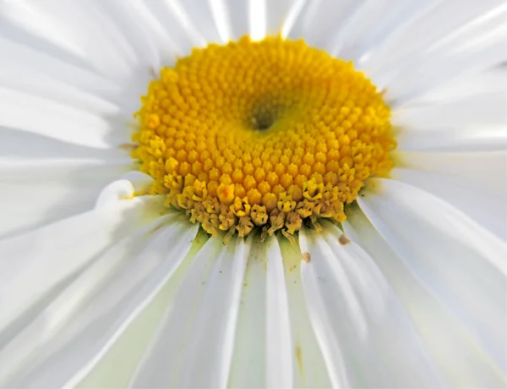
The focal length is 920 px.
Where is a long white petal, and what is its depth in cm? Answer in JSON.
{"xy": [446, 256], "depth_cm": 7.3}
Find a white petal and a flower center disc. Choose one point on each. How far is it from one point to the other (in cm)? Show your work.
White petal: pixel (461, 197), depth: about 7.5 cm
Flower center disc: pixel (262, 136), depth: about 8.7 cm
Offset in the image plane: about 1.7 cm
Depth offset = 8.7 - 7.5 = 1.2 cm
Straight-line distance = sqrt(offset in the image plane^2 + depth offset^2) = sqrt(1.7^2 + 1.2^2) = 2.1 cm
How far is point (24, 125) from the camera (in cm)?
8.7
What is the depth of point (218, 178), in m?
0.08
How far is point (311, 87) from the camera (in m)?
0.09
